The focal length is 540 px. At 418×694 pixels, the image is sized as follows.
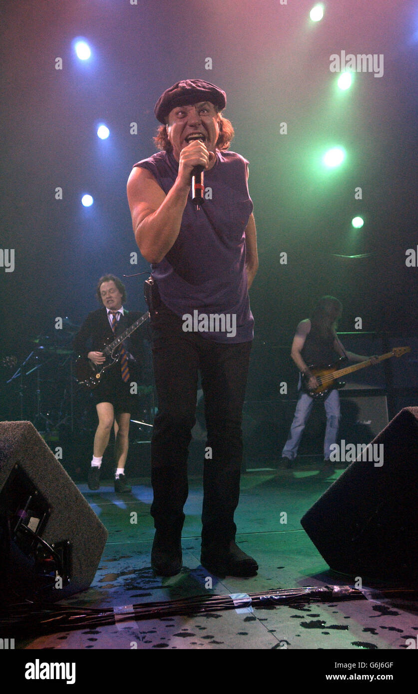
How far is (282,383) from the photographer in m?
6.28

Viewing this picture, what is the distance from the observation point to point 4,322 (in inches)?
311

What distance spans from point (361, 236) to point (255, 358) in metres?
2.25

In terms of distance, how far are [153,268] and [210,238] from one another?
0.29 metres

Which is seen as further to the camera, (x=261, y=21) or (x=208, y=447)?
(x=261, y=21)

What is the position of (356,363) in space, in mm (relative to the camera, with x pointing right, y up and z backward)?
(1710, -194, -6234)

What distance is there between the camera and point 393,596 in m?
1.71

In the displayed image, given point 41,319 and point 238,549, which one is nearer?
point 238,549

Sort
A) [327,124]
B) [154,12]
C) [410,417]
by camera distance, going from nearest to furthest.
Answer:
[410,417] → [154,12] → [327,124]

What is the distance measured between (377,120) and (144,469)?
4.57m

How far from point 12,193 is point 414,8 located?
5.06m

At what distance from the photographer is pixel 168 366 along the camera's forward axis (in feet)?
6.80

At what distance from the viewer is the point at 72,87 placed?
595 cm

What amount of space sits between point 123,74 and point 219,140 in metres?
4.11

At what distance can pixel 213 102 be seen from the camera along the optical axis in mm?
2078

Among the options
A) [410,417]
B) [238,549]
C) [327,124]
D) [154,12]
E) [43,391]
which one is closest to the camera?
[410,417]

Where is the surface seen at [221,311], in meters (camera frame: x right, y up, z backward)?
(0.05, 0.14, -2.12)

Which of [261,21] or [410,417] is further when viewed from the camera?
[261,21]

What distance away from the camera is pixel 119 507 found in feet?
12.3

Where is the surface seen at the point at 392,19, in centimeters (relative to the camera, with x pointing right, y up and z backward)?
(172, 307, -503)

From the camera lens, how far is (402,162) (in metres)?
6.29

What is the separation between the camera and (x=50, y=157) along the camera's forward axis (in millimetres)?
6672

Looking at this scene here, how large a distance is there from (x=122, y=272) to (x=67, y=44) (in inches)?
119
